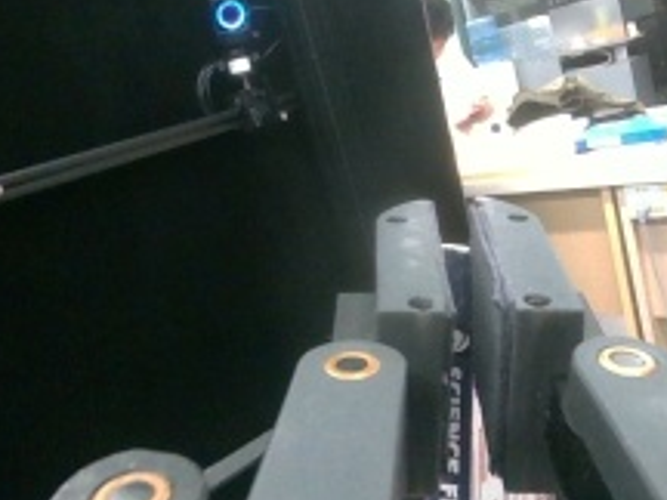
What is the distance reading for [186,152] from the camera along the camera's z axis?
51.41 inches

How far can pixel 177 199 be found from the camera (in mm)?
1301

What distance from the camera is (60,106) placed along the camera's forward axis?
3.790 feet

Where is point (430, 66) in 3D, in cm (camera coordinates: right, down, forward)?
(19.3, -36.3, 129.7)

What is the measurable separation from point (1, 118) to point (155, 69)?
11.30 inches

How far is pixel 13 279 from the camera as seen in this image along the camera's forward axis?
111.9 cm

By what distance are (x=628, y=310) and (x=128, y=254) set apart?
116.6 centimetres

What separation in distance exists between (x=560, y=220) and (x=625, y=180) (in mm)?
216

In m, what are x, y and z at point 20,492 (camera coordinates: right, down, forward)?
(-0.504, 0.391, 1.155)

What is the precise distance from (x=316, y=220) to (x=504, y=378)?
1.442m

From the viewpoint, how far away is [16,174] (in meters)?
1.094

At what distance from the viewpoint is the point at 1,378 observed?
112.2 cm

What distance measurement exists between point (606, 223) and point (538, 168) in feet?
0.699

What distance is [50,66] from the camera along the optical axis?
44.93 inches

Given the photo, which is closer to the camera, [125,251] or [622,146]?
[125,251]

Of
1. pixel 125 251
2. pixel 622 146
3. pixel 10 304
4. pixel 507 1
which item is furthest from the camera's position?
pixel 507 1

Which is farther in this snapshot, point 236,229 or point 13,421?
point 236,229

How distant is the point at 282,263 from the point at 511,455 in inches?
54.76

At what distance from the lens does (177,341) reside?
4.346 feet

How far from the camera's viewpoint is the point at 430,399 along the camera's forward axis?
0.267 ft

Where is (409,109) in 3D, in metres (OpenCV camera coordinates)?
(0.156, -0.287, 1.350)

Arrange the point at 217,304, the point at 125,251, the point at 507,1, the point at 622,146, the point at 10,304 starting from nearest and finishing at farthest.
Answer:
the point at 10,304 < the point at 125,251 < the point at 217,304 < the point at 622,146 < the point at 507,1

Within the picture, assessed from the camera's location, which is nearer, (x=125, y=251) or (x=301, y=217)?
(x=125, y=251)
